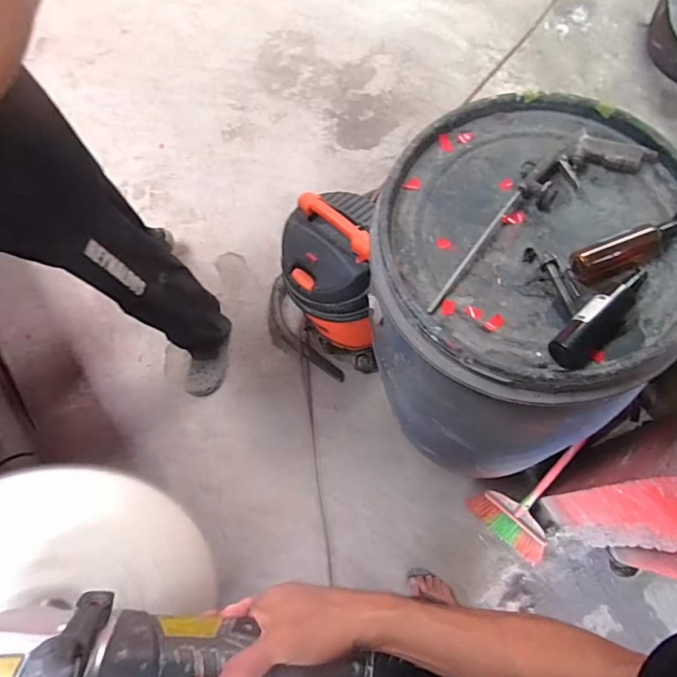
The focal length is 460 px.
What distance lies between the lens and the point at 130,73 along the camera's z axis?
1.999 meters

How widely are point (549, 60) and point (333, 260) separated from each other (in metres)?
1.431

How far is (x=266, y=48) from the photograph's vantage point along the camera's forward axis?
1954 mm

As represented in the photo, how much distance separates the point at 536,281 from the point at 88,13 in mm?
2297

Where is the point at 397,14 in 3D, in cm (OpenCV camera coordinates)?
(25.5, -129.5, 188.3)

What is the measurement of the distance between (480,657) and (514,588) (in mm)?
964

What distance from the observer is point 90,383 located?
1636 millimetres

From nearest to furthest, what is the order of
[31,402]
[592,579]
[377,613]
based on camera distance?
[377,613] < [592,579] < [31,402]

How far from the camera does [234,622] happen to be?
408mm

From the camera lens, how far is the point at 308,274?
1.138 meters

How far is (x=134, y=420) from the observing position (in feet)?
5.222

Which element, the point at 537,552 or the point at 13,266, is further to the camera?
the point at 13,266

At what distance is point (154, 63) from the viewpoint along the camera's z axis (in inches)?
78.41

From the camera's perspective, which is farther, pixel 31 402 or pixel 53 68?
pixel 53 68

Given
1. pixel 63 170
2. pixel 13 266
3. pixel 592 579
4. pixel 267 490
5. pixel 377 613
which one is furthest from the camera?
pixel 13 266

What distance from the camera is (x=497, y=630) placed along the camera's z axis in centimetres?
36.6

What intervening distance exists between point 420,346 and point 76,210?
722 millimetres

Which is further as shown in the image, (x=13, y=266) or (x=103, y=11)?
(x=103, y=11)

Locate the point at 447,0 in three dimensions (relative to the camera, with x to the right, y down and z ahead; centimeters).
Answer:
(45.6, -136.5, 186.9)

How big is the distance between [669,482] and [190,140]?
1.909 metres

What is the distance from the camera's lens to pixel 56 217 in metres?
0.917

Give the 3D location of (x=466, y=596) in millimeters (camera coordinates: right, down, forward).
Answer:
(352, 702, 1191)

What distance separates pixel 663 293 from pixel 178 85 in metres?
1.972
